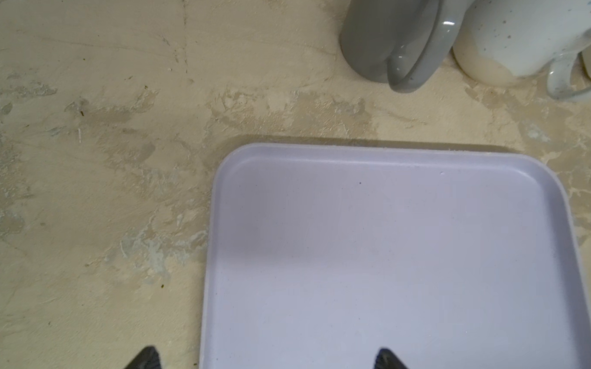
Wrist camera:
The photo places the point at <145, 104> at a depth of 23 cm.
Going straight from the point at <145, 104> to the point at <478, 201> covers 28 cm.
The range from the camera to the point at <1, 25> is 24 cm.
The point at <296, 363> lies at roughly 19 cm from the camera.
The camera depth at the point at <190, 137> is 23 cm.
